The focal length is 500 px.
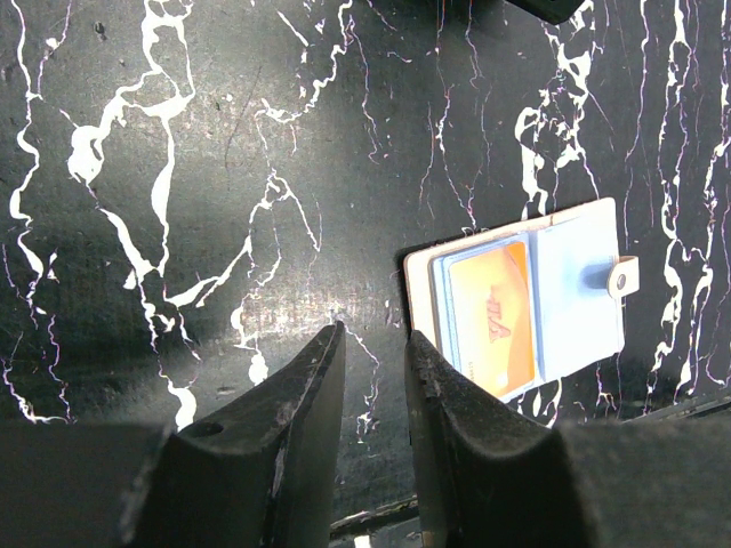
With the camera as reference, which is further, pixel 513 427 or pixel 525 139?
pixel 525 139

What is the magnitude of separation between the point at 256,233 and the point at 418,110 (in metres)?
0.10

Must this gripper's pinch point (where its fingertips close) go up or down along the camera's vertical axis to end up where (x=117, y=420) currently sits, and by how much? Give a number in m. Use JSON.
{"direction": "down", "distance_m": 0.040}

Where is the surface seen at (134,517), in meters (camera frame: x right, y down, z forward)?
(-0.016, 0.017, 0.034)

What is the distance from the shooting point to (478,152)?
26.2 cm

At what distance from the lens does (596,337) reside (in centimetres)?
31.0

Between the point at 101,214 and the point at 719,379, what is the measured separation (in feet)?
1.55

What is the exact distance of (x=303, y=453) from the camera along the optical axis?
3.19 inches

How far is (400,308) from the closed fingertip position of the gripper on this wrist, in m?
0.11

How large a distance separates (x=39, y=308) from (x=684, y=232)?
0.40 m

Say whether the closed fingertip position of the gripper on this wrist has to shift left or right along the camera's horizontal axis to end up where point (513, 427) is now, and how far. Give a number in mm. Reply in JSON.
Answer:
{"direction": "right", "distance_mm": 21}

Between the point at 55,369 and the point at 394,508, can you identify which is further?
the point at 394,508

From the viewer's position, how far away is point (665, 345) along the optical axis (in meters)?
0.36

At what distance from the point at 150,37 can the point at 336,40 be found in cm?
7.7

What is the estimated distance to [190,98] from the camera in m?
0.20

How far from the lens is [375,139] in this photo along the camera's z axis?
0.23m

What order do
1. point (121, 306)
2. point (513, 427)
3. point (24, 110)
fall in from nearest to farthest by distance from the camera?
1. point (513, 427)
2. point (24, 110)
3. point (121, 306)

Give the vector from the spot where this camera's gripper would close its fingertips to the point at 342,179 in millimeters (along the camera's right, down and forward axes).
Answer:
(-13, -63, 81)

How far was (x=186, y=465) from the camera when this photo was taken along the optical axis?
1.64 inches

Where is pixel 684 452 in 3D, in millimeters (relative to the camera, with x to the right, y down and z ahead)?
(21, 12, 31)

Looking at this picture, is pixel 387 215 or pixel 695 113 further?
pixel 695 113

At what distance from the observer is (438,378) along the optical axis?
0.334ft

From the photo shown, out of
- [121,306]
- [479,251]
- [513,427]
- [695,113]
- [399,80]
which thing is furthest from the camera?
[695,113]

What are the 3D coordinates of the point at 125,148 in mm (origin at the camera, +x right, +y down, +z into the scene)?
(-91, -47, 189)

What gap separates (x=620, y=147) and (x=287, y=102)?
0.726ft

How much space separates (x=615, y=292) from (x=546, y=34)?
0.503 feet

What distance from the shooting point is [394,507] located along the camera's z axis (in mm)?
273
